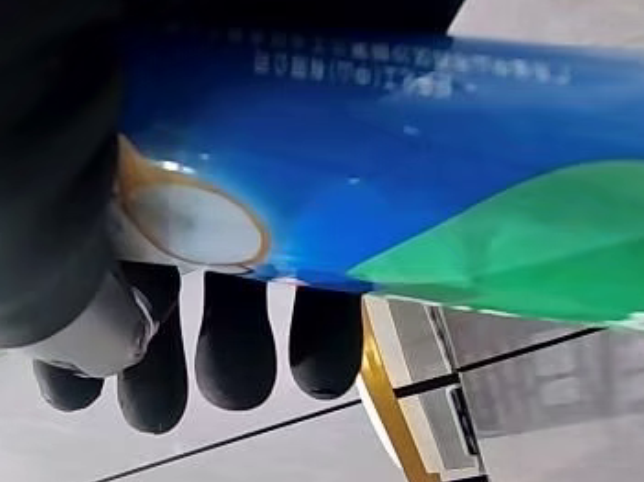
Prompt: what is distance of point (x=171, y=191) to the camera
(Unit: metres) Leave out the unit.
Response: 0.096

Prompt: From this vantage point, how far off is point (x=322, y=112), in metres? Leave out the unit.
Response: 0.095

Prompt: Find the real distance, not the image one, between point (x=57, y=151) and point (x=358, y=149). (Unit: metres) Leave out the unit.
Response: 0.046

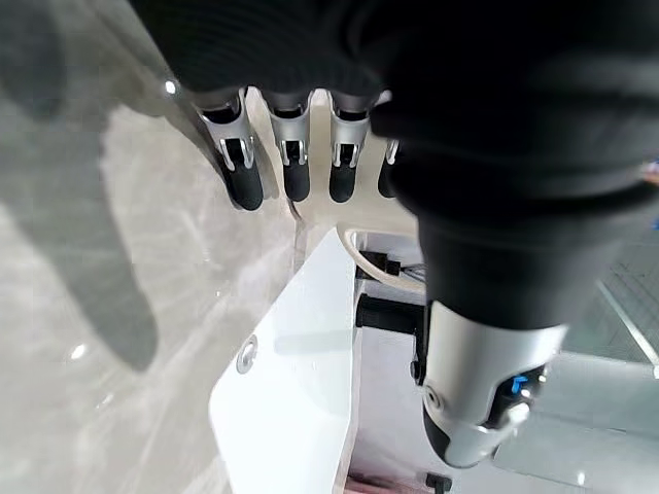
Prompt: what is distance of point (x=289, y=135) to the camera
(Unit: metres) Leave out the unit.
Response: 0.134

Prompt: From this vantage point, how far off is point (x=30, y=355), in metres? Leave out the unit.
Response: 0.086

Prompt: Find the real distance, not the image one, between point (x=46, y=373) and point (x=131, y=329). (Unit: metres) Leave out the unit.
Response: 0.028

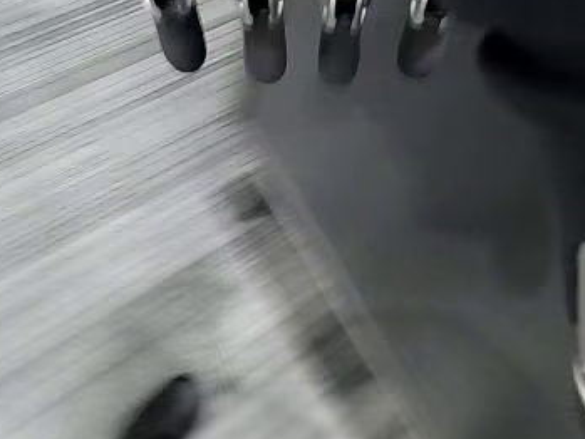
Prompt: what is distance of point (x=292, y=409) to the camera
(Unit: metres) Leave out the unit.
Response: 0.628

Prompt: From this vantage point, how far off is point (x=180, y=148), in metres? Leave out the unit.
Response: 0.684

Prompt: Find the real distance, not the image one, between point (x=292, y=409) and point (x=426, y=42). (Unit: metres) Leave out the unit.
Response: 0.551

